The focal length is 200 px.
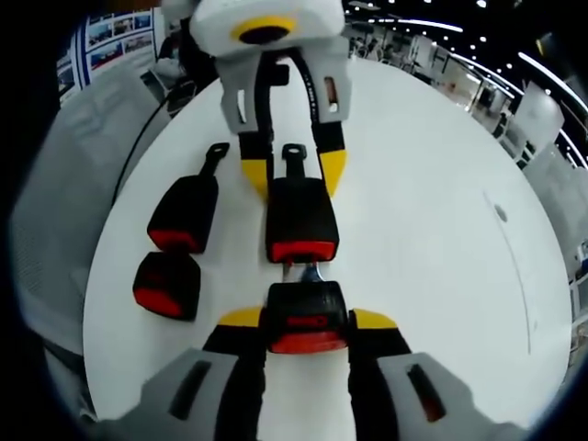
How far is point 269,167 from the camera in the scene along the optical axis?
15.2 centimetres

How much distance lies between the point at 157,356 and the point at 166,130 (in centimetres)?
35.5

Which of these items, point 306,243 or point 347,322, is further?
point 306,243

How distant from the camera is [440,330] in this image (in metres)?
0.119

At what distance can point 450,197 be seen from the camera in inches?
8.25

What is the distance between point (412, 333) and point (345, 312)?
72mm

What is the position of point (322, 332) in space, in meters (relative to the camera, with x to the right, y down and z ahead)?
(0.013, 0.061, 0.098)

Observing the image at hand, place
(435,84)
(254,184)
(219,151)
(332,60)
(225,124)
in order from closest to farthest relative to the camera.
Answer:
(332,60)
(254,184)
(219,151)
(225,124)
(435,84)

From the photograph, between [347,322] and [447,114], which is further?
[447,114]

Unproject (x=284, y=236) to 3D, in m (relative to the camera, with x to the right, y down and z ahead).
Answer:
(-0.011, 0.008, 0.132)

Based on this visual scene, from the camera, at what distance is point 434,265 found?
154mm

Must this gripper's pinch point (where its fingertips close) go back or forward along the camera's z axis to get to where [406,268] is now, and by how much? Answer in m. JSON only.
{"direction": "forward", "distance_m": 0.027}

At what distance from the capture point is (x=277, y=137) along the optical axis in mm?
248

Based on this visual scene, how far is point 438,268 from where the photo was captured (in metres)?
0.152

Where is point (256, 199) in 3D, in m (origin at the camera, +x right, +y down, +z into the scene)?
(-0.042, -0.025, 0.185)

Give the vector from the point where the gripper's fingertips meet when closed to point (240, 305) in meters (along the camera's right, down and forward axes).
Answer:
(-0.048, -0.003, 0.005)

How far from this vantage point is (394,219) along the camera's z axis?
0.181 metres

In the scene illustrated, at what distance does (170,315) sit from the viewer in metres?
0.104

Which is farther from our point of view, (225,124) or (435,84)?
(435,84)

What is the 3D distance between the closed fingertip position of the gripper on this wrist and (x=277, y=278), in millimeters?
35

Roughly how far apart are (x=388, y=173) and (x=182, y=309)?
0.828 ft

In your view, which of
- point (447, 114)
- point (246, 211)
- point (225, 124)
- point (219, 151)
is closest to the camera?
point (246, 211)

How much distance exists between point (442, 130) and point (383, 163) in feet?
1.015

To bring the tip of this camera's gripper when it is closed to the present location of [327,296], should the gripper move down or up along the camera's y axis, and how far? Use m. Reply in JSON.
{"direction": "up", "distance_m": 0.019}

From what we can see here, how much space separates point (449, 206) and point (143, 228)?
367mm

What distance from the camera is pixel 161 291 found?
0.099 metres

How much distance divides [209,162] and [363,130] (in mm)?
233
